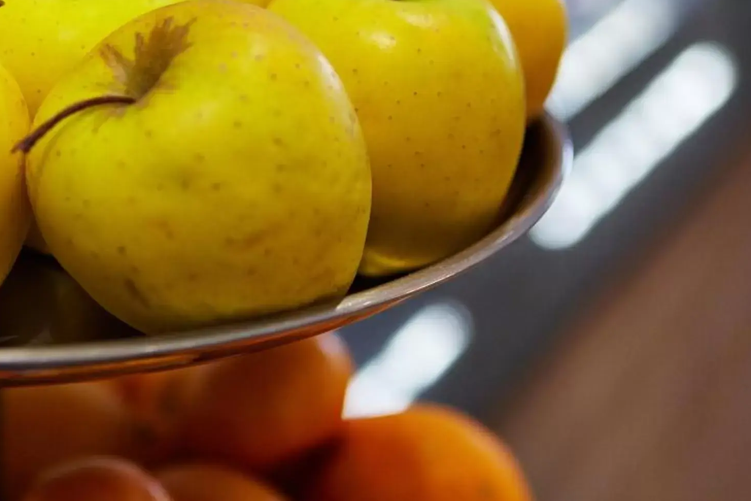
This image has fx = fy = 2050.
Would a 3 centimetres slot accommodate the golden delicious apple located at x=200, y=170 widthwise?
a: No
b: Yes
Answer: a: No
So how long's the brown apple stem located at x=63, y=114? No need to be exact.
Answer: 3 centimetres
